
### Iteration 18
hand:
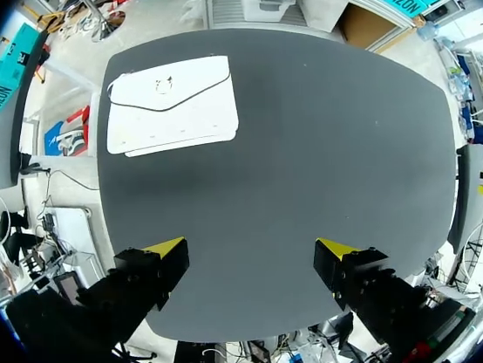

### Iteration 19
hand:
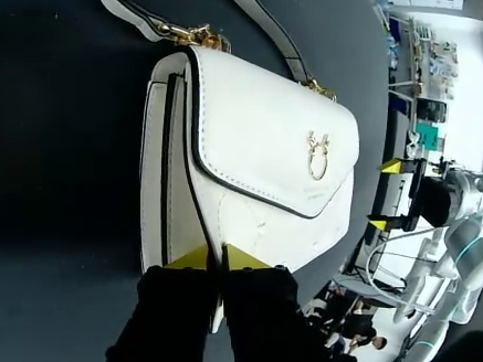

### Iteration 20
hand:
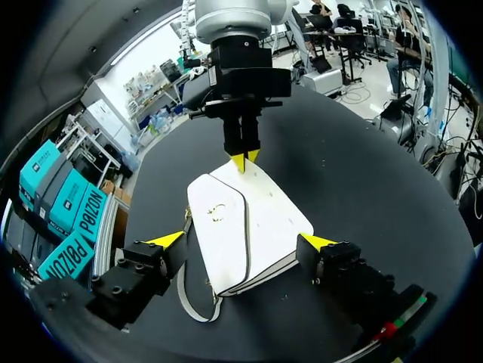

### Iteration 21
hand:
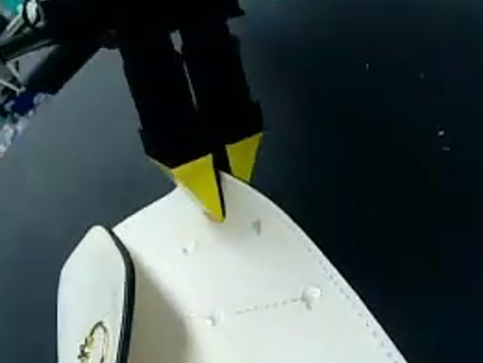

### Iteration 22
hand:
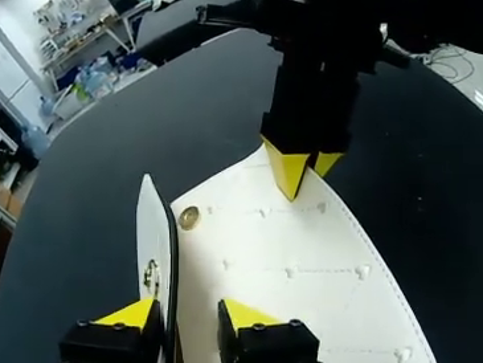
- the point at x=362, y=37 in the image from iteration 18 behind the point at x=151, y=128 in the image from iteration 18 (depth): 51.7 centimeters
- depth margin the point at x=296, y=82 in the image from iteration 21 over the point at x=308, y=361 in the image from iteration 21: 15.9 centimeters
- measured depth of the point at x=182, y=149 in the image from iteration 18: 29.6 centimeters
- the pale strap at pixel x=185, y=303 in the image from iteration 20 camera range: 19.7 centimeters
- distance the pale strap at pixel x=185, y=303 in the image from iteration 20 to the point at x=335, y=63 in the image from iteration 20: 334.8 centimeters
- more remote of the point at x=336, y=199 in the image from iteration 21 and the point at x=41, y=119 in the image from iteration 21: the point at x=41, y=119 in the image from iteration 21
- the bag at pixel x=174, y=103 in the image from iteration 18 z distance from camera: 22.8 centimeters
